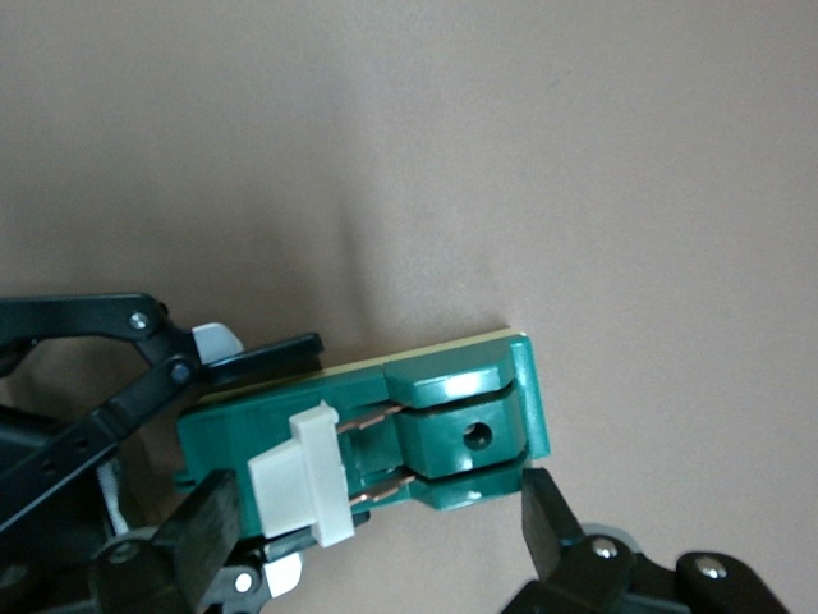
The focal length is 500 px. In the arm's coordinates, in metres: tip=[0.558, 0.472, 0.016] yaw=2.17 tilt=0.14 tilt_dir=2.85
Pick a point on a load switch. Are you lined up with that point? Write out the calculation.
Load switch: at (441, 429)
Going straight down, the gripper lands at: (379, 489)
Error right in the image ≈ 0.018 m
Error up in the image ≈ 0.024 m
Image right, in the arm's axes = (cos(yaw), sin(yaw)) = (cos(2.17), sin(2.17)) = (-0.564, 0.826)
Image up, in the arm's axes = (-sin(yaw), cos(yaw)) = (-0.826, -0.564)
Move = error right * image right + error up * image up = 0.018 * (-0.564, 0.826) + 0.024 * (-0.826, -0.564) = (-0.030, 0.001) m
Target = tip + move = (0.558, 0.472) + (-0.030, 0.001) = (0.528, 0.473) m
Distance to move = sqrt((-0.030)^2 + 0.001^2) = 0.030 m
Lined up (within 0.02 m)? 0.030 >= 0.02, so no
